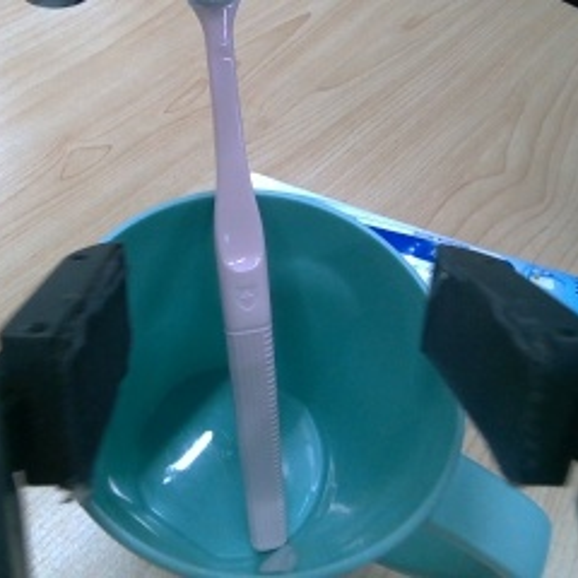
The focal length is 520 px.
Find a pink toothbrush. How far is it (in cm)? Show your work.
Pixel: (242, 275)
Endpoints: (219, 287), (267, 282)
Apparent span = sqrt((267 - 219)^2 + (287 - 282)^2) = 48 px
Actual span ≈ 1.2 cm
Distance from the camera = focal length * actual span / apparent span = 520 * 1.2 / 48 = 13.0 cm
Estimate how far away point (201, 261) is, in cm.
14.8
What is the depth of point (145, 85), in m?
0.293
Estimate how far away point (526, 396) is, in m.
0.072
